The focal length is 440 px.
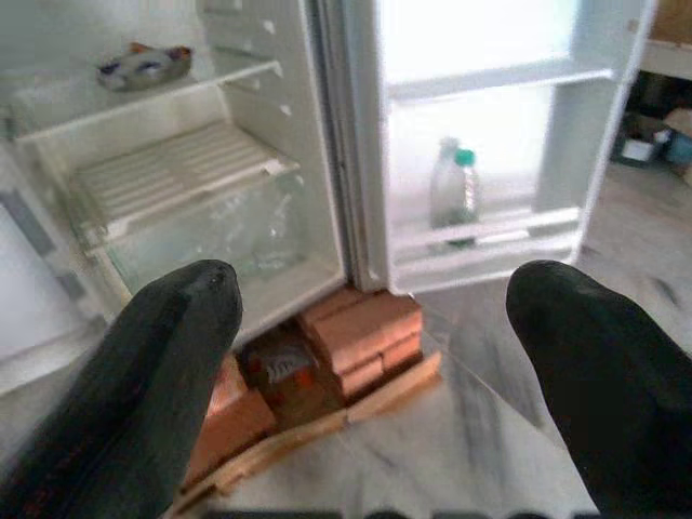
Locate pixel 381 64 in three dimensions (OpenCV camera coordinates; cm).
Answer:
(4.0, -23.4, 53.1)

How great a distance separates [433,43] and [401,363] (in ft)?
1.933

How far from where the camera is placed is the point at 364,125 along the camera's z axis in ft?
1.937

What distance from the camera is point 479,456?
2.634 ft

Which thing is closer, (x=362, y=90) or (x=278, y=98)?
(x=362, y=90)

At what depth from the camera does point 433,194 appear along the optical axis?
0.743 meters

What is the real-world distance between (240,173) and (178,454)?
0.700m

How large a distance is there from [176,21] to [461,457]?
92.8cm

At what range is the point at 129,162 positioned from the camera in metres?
0.800

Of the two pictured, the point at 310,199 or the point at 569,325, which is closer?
the point at 569,325

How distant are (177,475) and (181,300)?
0.029 m

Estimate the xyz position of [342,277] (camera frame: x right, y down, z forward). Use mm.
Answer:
(-12, 38, 869)

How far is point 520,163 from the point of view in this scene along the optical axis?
28.92 inches

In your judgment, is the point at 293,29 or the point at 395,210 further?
the point at 395,210

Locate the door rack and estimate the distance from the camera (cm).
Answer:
(476, 231), 71.5 cm

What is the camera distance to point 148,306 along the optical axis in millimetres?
71

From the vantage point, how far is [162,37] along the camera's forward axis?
2.496 ft

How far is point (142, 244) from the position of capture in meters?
0.711
